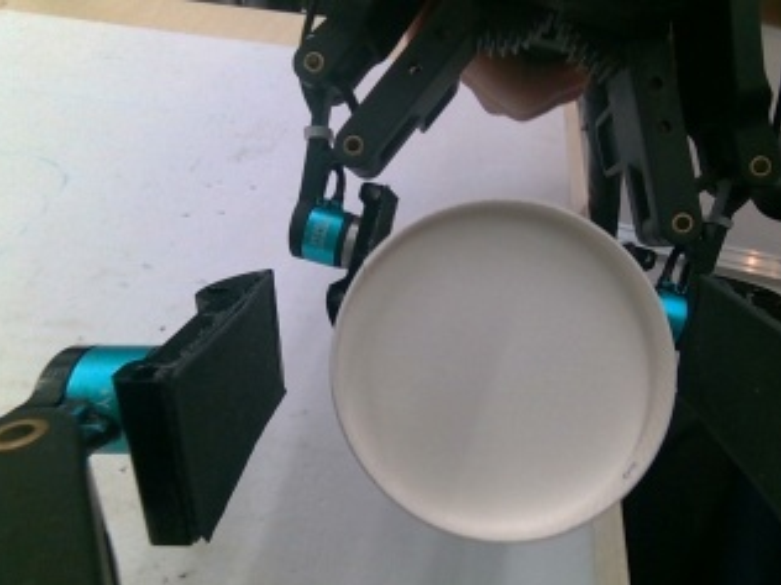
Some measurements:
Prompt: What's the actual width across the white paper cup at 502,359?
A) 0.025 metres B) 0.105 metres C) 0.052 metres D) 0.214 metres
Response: C)

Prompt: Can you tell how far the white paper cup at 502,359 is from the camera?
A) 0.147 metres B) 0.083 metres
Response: B)

